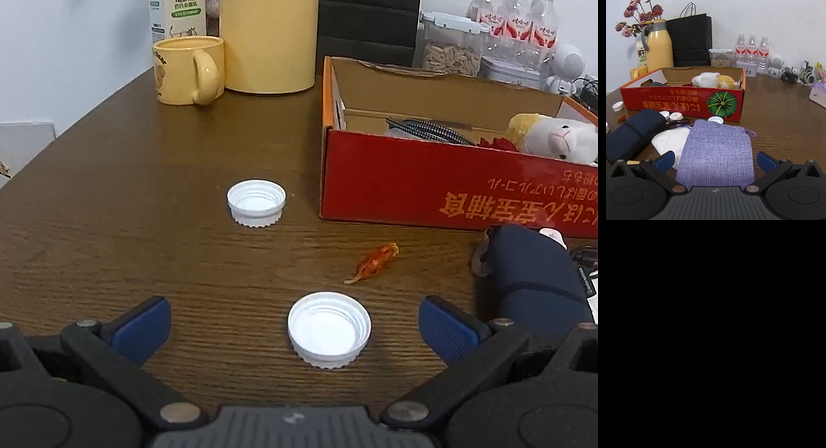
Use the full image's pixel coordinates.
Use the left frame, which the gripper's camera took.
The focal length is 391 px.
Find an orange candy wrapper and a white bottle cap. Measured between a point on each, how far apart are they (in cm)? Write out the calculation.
Orange candy wrapper: at (376, 262), depth ≈ 23.4 cm
White bottle cap: at (328, 335), depth ≈ 18.4 cm
Difference in the image plane ≈ 4.4 cm
Depth difference = 23.4 - 18.4 = 5.0 cm
Total distance = √(difference in the image plane² + depth difference²) = √(4.4² + 5.0²) = 6.7 cm
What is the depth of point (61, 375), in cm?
8.0
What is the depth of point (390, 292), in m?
0.227
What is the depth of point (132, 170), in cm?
33.8
